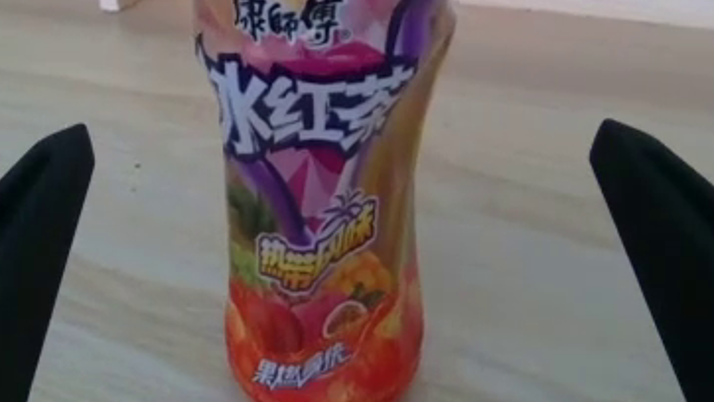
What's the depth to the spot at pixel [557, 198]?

12.7 in

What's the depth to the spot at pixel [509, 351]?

9.7 in

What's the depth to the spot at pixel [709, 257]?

3.6 in

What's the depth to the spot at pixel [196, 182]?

12.9 in

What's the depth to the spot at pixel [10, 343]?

3.2 in

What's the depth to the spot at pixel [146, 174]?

13.1 in

